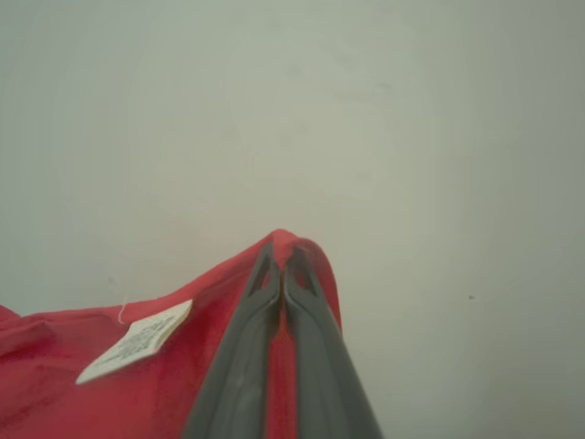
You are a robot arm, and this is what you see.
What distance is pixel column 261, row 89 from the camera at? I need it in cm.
43.3
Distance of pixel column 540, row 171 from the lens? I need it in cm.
37.4
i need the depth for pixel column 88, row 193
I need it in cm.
48.7
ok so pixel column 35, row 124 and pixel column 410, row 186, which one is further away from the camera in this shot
pixel column 35, row 124
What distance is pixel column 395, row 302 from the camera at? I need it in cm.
44.9
